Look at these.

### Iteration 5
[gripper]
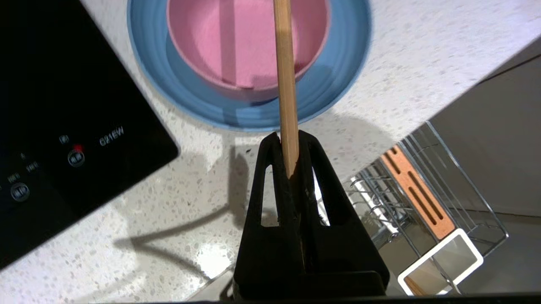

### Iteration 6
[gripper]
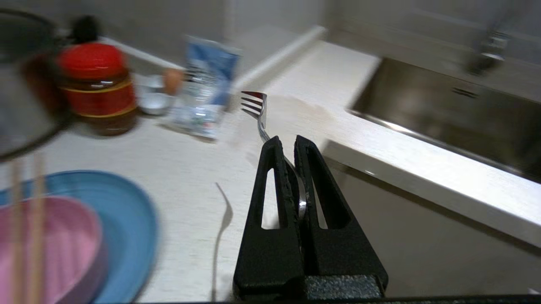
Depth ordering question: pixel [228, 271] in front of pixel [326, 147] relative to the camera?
Yes
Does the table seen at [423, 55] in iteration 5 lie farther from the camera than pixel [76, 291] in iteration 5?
Yes
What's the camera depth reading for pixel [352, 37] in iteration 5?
Estimated at 0.241 metres.
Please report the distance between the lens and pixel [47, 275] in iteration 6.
Somewhere near 0.237 metres.
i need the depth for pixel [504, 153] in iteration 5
Pixel [504, 153] in iteration 5 sits about 0.562 metres away.
